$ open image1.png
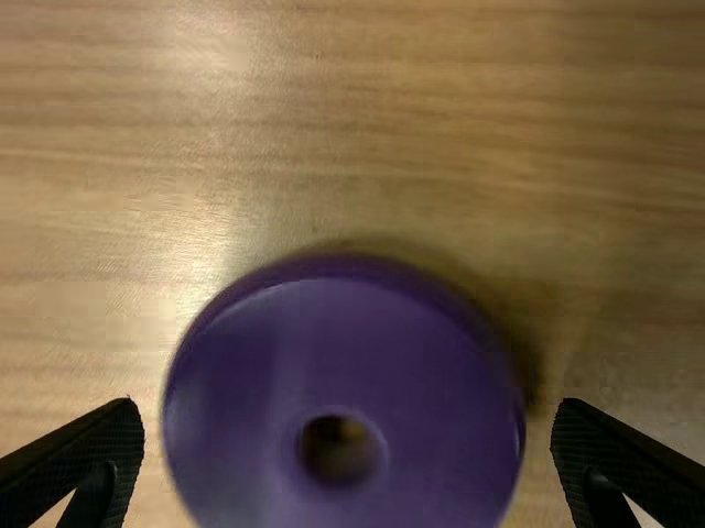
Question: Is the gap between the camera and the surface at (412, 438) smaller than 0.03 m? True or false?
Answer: False.

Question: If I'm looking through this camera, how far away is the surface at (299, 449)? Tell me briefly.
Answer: Roughly 0.084 m from the viewpoint.

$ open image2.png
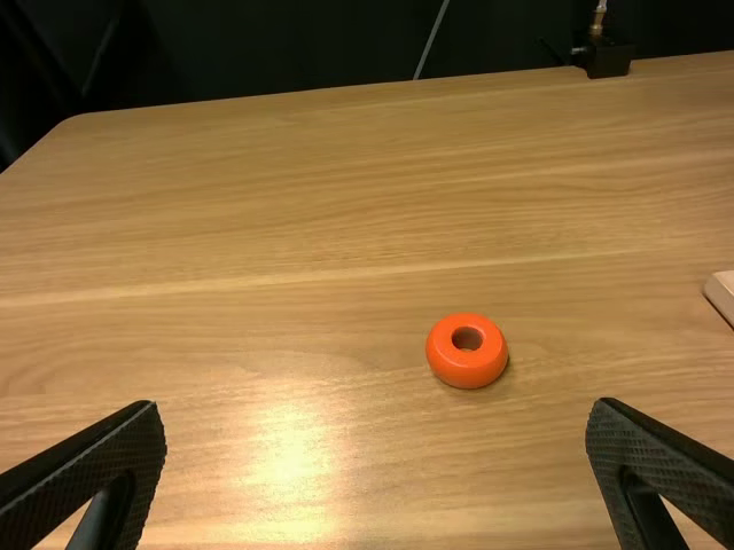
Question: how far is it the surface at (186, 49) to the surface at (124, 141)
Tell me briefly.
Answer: 0.175 m or so.

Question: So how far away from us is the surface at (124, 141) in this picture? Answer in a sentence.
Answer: The depth is 0.511 m.

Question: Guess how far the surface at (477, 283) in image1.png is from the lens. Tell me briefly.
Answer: 0.092 m from the camera.

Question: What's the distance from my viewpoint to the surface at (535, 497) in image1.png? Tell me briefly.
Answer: Roughly 0.101 m.

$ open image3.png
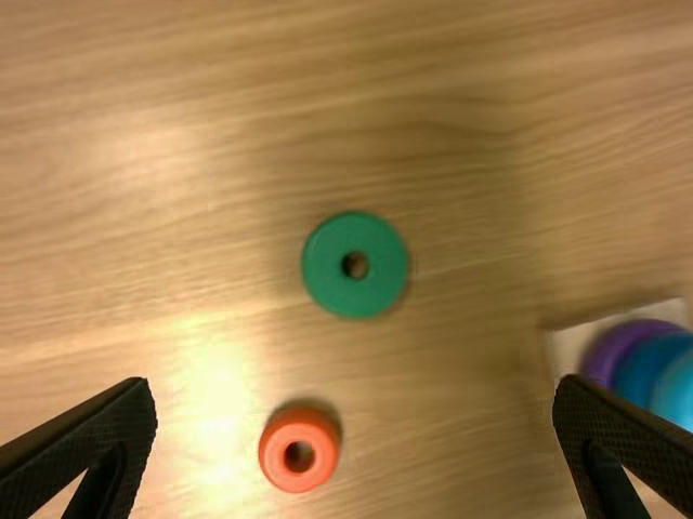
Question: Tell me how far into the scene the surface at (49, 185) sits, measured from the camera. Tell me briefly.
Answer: Maybe 0.226 m.

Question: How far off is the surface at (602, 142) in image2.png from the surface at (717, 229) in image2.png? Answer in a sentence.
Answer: My estimate is 0.140 m.

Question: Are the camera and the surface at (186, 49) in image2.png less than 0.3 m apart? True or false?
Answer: False.

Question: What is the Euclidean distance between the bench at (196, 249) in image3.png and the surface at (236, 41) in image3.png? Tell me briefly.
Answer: Estimated: 0.118 m.

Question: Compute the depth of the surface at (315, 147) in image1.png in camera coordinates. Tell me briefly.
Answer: 0.090 m, roughly.

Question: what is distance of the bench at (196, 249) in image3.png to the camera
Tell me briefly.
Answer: 0.233 m.

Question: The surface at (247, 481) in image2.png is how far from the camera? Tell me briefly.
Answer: Around 0.212 m.

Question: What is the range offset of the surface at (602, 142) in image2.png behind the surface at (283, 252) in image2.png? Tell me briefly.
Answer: Just about 0.078 m.

